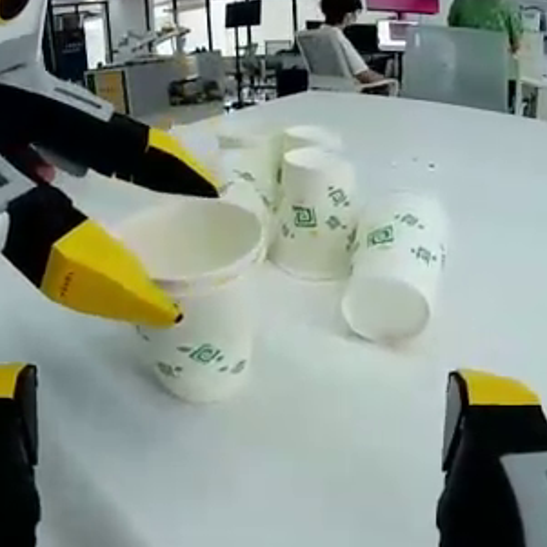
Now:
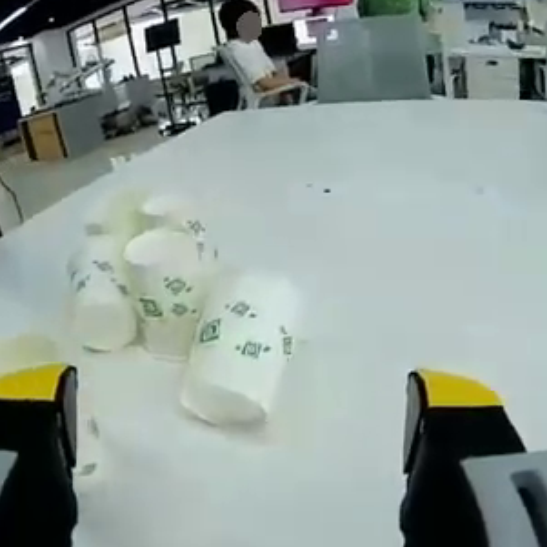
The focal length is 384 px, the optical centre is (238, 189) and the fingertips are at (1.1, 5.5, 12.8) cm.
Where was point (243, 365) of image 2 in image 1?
[417, 267]
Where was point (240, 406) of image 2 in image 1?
[409, 307]
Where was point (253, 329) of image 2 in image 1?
[423, 239]
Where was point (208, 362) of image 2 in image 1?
[382, 261]
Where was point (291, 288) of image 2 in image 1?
[443, 215]
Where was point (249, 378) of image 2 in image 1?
[422, 280]
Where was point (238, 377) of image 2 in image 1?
[414, 276]
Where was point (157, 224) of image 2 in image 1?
[308, 144]
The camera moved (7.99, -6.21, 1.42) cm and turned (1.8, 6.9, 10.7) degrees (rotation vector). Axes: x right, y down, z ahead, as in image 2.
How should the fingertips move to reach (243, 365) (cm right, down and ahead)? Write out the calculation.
Match in image 1: (417, 267)
Lens distortion: too large to triangulate
Estimated depth ≈ 18.9 cm
Right of the camera ≈ 0.3 cm
Down from the camera ≈ 9.3 cm
From the fingertips = (right, down, depth) − fingertips = (0.3, 9.3, 18.9) − (1.1, 5.5, 12.8) = (-0.8, 3.8, 6.1) cm
Between the fingers? no
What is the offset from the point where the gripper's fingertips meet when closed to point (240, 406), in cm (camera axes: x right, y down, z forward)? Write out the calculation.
Match in image 1: (409, 307)
Lens distortion: too large to triangulate
Estimated depth ≈ 18.4 cm
Right of the camera ≈ 0.1 cm
Down from the camera ≈ 11.7 cm
From the fingertips = (right, down, depth) − fingertips = (0.1, 11.7, 18.4) − (1.1, 5.5, 12.8) = (-1.0, 6.2, 5.6) cm
Between the fingers? no
